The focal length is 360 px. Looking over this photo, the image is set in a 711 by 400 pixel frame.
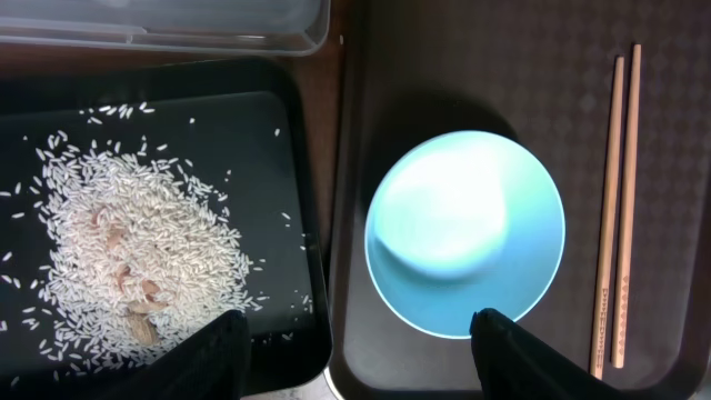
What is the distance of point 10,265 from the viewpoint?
0.220 m

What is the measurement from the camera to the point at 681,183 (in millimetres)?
278

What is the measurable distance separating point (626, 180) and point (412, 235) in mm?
173

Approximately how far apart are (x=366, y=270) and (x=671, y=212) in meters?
0.245

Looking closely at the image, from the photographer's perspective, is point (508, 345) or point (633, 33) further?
point (633, 33)

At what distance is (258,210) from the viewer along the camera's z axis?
0.238 metres

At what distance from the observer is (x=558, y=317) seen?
0.275m

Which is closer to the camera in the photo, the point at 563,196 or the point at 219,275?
the point at 219,275

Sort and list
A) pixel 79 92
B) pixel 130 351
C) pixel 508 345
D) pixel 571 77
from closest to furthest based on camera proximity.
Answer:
pixel 508 345
pixel 79 92
pixel 130 351
pixel 571 77

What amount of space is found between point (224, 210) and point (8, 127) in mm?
134

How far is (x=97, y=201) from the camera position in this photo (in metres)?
0.222

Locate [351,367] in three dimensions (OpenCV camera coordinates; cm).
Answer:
(-0.4, 11.9, 25.7)

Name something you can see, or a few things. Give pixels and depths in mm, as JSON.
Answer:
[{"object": "small bowl", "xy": [464, 233], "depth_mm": 255}, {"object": "black tray", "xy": [222, 122], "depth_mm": 230}]

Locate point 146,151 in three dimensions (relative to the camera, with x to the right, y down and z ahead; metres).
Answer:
(-0.133, -0.031, 0.225)

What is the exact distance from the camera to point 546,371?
0.061 m

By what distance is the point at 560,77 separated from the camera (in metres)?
0.258

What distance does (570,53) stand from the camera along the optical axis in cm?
25.7

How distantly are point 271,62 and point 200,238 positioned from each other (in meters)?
0.120
